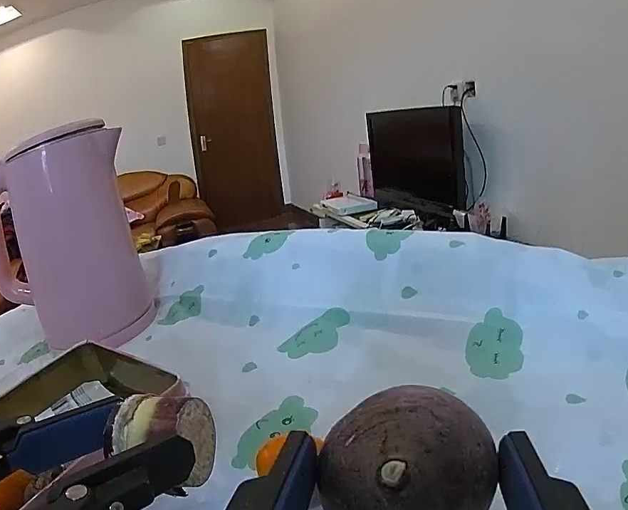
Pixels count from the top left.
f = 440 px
Operator: 570 centimeters: is the point at (250,142) farther than that from the camera? True or false?
Robot: false
Operator: Compute the depth of the point at (184,143) in camera coordinates. [cm]
Robot: approximately 420 centimeters
Operator: If I'm looking through this camera, how far away is the point at (456,118) in cm?
Robot: approximately 162 centimeters
